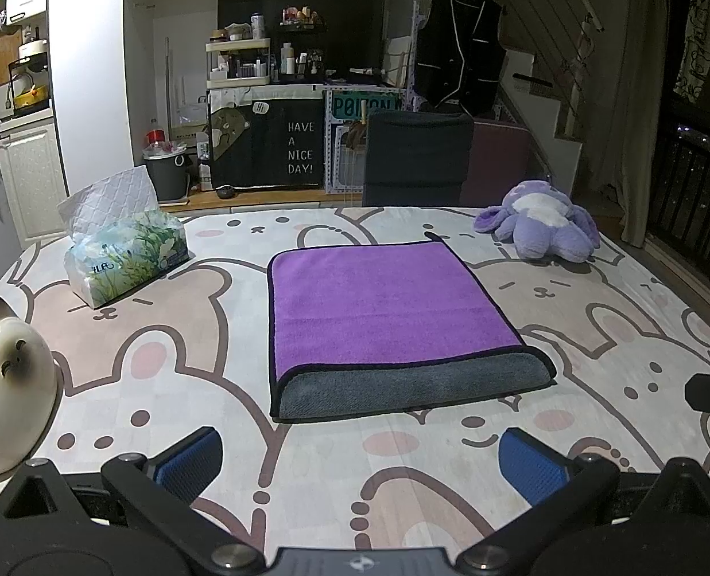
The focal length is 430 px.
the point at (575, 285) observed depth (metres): 0.62
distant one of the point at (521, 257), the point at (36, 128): point at (36, 128)
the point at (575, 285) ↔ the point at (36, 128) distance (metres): 2.48
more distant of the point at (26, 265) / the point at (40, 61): point at (40, 61)
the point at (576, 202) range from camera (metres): 2.70
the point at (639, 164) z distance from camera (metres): 2.50
